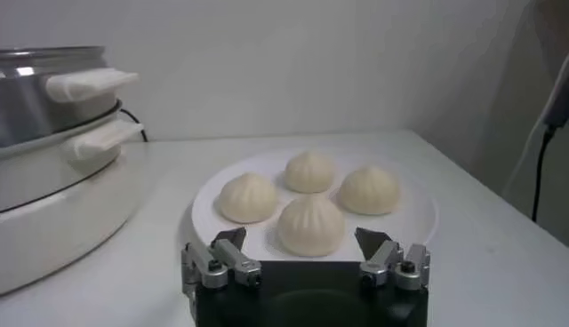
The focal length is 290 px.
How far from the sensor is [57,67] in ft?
0.901

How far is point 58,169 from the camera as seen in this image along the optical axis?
0.939ft

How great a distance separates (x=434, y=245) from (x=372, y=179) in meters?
0.108

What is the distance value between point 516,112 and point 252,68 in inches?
24.08

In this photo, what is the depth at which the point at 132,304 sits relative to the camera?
11.48 inches

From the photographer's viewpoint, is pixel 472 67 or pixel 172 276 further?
pixel 472 67

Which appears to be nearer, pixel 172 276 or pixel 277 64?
pixel 172 276

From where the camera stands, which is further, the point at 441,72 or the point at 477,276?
the point at 441,72

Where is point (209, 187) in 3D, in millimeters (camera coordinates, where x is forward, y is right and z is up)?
(431, -116, -34)

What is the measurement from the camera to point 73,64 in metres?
0.294

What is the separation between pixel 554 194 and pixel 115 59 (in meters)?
0.949

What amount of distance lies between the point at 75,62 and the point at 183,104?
0.341 metres

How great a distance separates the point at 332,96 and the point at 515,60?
0.396m

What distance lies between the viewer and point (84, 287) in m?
0.311

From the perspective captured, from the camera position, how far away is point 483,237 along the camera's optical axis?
37.0 cm

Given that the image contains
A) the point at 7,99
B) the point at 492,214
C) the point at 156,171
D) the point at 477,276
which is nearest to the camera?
the point at 7,99

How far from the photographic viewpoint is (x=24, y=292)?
304 mm

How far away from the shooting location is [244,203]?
368mm

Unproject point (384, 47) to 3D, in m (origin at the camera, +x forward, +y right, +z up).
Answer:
(0.600, 0.200, 0.243)

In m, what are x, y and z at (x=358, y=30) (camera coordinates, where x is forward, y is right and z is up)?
(0.585, 0.143, 0.271)

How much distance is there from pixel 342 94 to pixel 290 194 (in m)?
0.297

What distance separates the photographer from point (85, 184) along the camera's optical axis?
321mm

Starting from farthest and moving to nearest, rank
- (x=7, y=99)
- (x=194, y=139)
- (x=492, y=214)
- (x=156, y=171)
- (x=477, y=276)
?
(x=194, y=139) → (x=156, y=171) → (x=492, y=214) → (x=477, y=276) → (x=7, y=99)
